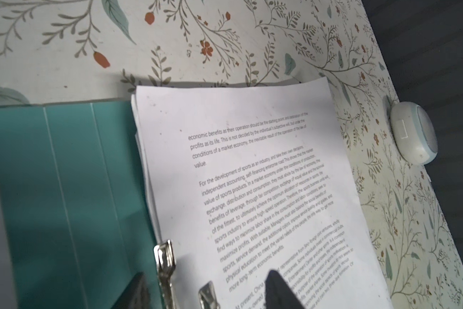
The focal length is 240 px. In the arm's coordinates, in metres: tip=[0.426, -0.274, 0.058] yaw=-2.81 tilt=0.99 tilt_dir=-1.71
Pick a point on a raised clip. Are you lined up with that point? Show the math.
Raised clip: pixel (167, 267)
Going straight down, the gripper lands at: (170, 280)
Offset right in the picture: about -0.003 m
Offset up in the picture: about 0.005 m
Picture right, in the arm's axes = (cos(yaw), sin(yaw)) = (cos(-2.81), sin(-2.81)) = (-0.946, -0.326)
Picture up, in the arm's axes = (-sin(yaw), cos(yaw)) = (0.326, -0.946)
Move = offset right * picture right + offset up * picture up = -0.003 * (-0.946, -0.326) + 0.005 * (0.326, -0.946) = (0.004, -0.004) m
New position = tip + move = (0.426, -0.274) + (0.004, -0.004) = (0.430, -0.278) m
Distance to move = sqrt(0.004^2 + (-0.004)^2) = 0.006 m
Lined up (within 0.02 m)? 0.006 < 0.02, so yes
